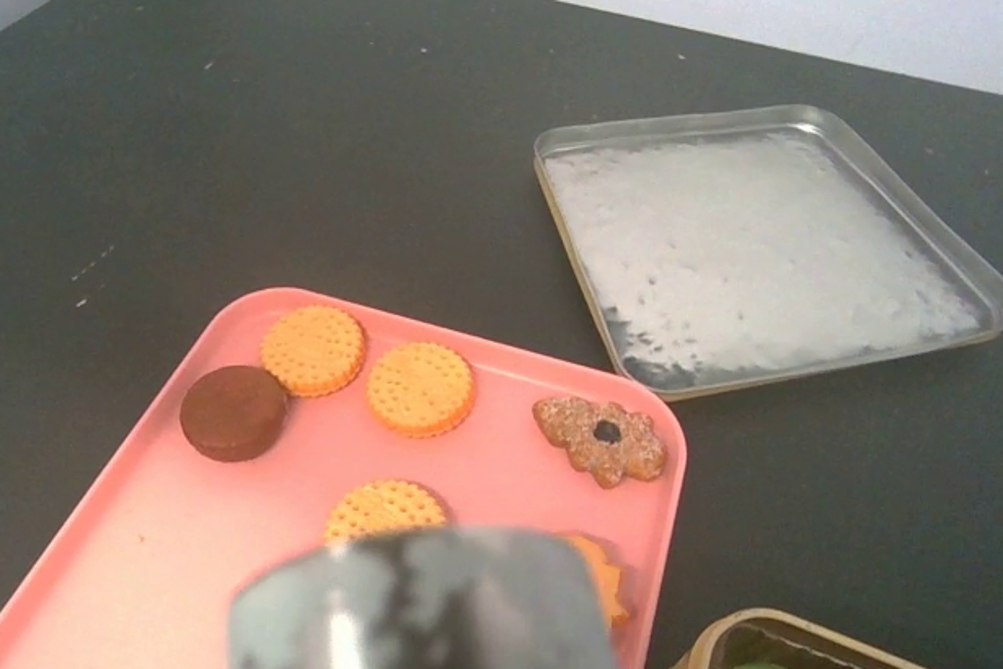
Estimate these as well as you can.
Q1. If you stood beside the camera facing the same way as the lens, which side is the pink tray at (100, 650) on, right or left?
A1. Left

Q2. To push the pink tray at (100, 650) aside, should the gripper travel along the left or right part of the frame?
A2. Left

